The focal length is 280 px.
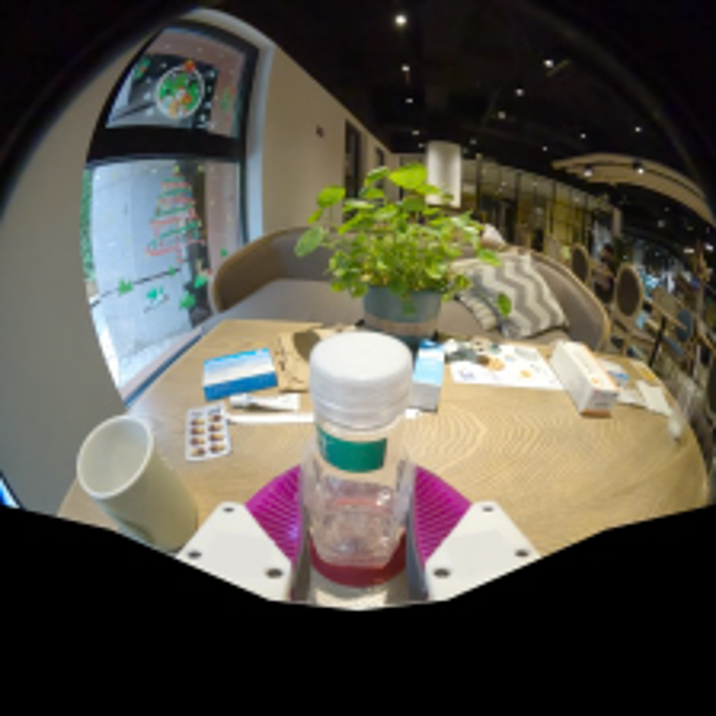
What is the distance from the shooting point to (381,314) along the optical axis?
42.1cm

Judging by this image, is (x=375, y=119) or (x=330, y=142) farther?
(x=375, y=119)

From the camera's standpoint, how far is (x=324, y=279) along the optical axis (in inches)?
55.85

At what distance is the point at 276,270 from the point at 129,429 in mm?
1372

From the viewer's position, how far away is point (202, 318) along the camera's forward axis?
131.5 cm

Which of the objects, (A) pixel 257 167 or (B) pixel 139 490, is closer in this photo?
(B) pixel 139 490

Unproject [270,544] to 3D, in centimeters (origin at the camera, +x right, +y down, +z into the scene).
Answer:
(-3.0, 6.4, 7.5)

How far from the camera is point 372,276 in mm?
388

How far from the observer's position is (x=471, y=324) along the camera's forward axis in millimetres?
1092

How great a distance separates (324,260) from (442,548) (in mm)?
1429

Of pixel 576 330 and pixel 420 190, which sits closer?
pixel 420 190

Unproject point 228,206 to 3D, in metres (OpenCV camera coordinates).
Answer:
(-0.752, -0.874, 1.317)

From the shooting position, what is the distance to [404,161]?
15.774 feet

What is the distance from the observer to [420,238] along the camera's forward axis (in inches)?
13.87

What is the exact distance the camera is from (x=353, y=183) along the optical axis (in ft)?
11.87

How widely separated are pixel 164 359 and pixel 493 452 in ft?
4.25

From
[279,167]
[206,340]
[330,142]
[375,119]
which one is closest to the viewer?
[206,340]

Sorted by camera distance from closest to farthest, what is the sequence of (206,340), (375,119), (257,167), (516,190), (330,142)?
1. (206,340)
2. (257,167)
3. (330,142)
4. (375,119)
5. (516,190)

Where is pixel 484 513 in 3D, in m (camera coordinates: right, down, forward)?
(0.050, 0.062, 0.090)

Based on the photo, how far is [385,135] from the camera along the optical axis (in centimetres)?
404.4

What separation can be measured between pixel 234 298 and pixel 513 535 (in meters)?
1.28

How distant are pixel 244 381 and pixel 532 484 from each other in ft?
1.21

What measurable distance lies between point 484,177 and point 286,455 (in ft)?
20.87
